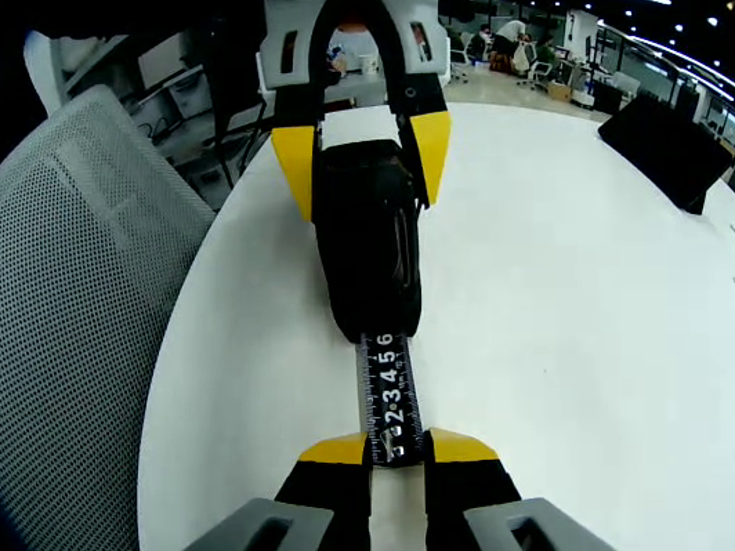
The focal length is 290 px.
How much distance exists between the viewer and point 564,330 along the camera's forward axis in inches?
5.54

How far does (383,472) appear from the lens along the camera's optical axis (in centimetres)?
10.8

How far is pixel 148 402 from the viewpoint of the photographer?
0.139 metres

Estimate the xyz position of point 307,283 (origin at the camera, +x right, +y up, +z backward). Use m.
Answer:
(-0.039, -0.005, -0.187)

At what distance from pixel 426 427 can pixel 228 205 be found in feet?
0.898

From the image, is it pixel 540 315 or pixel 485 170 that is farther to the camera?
pixel 485 170

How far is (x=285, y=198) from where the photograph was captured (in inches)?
10.39

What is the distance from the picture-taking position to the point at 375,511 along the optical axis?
9.6 cm

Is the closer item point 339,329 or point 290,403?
point 290,403

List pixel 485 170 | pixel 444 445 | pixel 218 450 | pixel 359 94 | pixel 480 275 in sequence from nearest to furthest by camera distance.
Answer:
pixel 444 445 → pixel 218 450 → pixel 480 275 → pixel 485 170 → pixel 359 94

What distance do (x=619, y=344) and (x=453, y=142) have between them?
27.7 centimetres

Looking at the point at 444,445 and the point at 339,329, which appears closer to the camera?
the point at 444,445

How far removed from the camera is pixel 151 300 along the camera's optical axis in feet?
0.625

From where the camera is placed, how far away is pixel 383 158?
12.4cm

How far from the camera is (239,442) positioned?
0.122 metres

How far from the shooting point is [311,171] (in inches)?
5.14

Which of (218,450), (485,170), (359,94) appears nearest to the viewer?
(218,450)

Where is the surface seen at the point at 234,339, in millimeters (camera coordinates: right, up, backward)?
(-83, -38, -165)

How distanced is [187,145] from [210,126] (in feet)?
0.419

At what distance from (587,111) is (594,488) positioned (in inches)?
190.58

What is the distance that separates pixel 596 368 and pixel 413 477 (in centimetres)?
11.6

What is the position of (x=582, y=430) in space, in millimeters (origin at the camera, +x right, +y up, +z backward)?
(106, -76, -102)

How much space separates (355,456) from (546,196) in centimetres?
26.1
